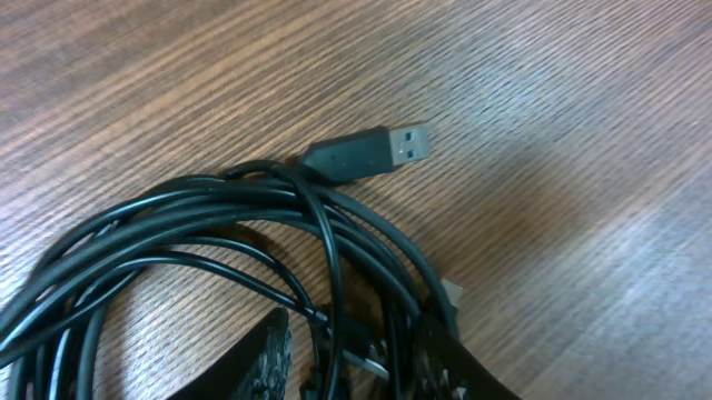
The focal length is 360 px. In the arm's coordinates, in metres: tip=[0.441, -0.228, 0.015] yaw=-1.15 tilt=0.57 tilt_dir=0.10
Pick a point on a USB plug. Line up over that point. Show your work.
USB plug: at (367, 153)
Spot straight below the gripper: (348, 321)
Error right in the image ≈ 0.007 m
Error up in the image ≈ 0.050 m
Image right, in the arm's axes = (cos(yaw), sin(yaw)) = (cos(-1.15), sin(-1.15)) = (0.408, -0.913)
Image up, in the arm's axes = (-sin(yaw), cos(yaw)) = (0.913, 0.408)
Move = error right × image right + error up × image up = 0.007 × (0.408, -0.913) + 0.050 × (0.913, 0.408) = (0.049, 0.014) m
New position = tip + move = (0.441, -0.228) + (0.049, 0.014) = (0.490, -0.214) m
Length of the move = √(0.049² + 0.014²) = 0.051 m
Already lined up (within 0.02 m)? 0.051 ≥ 0.02, so no
